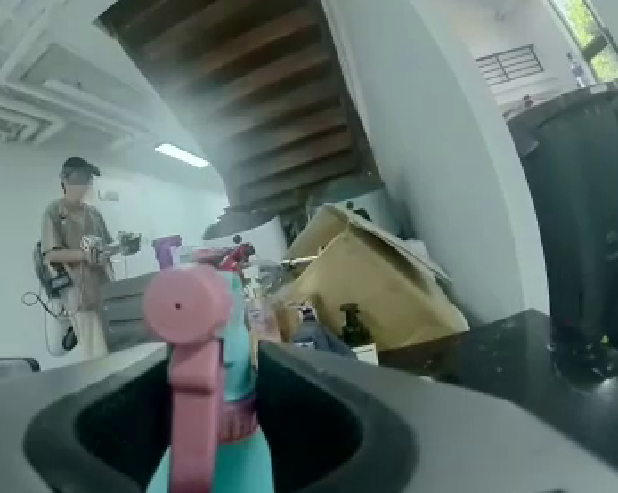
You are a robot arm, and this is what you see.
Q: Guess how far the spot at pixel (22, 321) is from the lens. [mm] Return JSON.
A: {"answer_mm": 1242}
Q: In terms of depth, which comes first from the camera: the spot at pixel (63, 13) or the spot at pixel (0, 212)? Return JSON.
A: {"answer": "spot at pixel (63, 13)"}
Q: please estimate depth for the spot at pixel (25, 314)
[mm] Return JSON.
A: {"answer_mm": 1277}
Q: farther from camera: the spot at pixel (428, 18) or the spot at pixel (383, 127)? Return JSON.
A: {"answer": "spot at pixel (383, 127)"}
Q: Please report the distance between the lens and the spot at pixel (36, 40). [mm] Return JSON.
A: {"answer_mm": 692}
